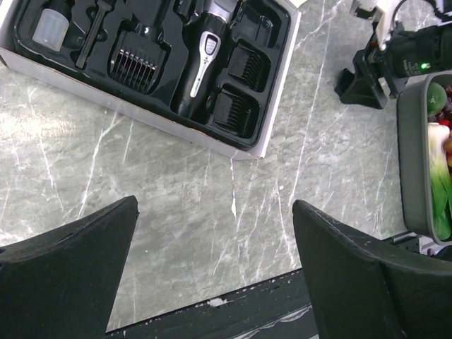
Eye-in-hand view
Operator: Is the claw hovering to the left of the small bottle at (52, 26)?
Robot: No
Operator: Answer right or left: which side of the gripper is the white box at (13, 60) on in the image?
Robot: left
